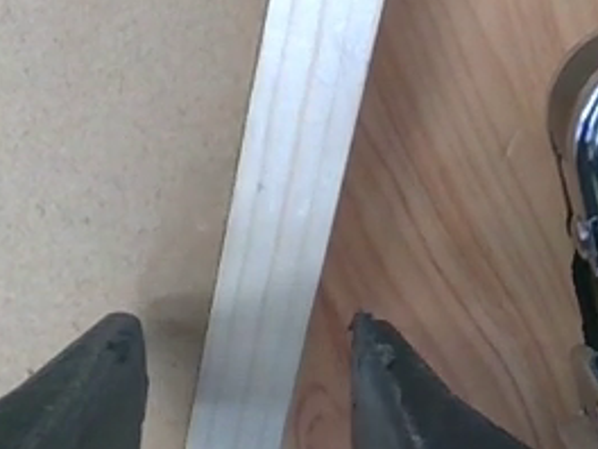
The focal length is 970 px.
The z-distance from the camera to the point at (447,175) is sixteen centimetres.
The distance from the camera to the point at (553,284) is sixteen centimetres.
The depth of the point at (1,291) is sixteen centimetres.
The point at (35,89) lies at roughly fifteen centimetres from the camera.
